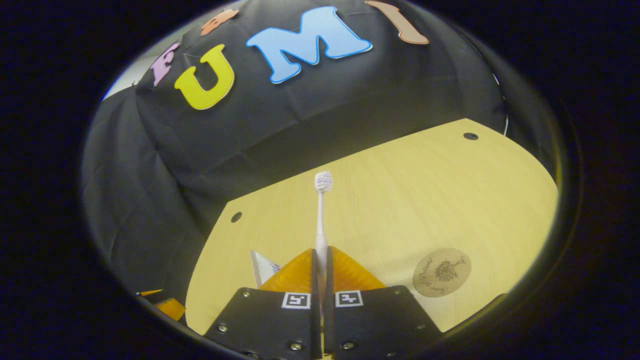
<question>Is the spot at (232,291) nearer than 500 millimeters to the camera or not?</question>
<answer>yes</answer>
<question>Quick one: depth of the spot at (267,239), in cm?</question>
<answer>Its depth is about 40.2 centimeters.</answer>
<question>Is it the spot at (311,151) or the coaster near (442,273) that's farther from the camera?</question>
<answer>The spot at (311,151).</answer>
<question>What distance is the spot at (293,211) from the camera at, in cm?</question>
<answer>Its depth is about 45.0 centimeters.</answer>
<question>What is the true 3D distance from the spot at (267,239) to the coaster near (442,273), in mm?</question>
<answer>~391 millimeters</answer>
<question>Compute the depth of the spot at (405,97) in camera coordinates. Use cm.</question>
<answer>40.1 centimeters.</answer>
